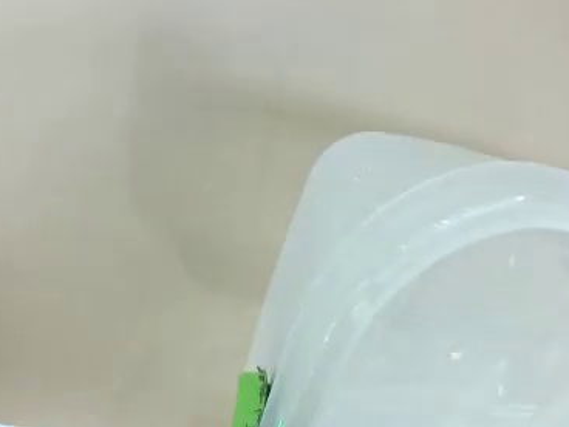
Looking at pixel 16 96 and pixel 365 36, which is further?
pixel 365 36

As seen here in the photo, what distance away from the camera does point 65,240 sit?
0.27m

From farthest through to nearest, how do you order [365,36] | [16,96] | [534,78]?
1. [534,78]
2. [365,36]
3. [16,96]

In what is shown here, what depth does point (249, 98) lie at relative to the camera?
0.27 m

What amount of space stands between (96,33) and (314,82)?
10.8 centimetres

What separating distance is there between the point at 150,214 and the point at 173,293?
0.05m

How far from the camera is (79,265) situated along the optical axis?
0.908 feet

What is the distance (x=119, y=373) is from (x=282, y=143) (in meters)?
0.16

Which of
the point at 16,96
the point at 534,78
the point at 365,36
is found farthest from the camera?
the point at 534,78

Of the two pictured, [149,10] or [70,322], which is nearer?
[149,10]

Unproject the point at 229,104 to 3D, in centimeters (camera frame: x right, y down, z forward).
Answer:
(-2.6, -5.3, 26.9)

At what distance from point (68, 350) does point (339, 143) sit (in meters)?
0.19

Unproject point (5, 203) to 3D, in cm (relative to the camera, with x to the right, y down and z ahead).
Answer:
(-13.9, -0.7, 25.7)

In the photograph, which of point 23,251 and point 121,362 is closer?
point 23,251

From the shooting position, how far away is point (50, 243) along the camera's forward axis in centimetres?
26.9

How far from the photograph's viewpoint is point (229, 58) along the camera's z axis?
26.1cm

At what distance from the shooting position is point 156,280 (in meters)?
0.29

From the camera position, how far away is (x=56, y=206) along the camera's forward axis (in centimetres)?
26.4

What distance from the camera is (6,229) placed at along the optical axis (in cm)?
26.1

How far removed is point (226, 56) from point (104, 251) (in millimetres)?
116

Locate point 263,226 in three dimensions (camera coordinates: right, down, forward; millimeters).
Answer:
(-11, 7, 293)

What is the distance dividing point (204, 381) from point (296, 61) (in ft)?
0.61

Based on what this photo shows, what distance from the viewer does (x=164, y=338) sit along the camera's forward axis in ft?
0.99
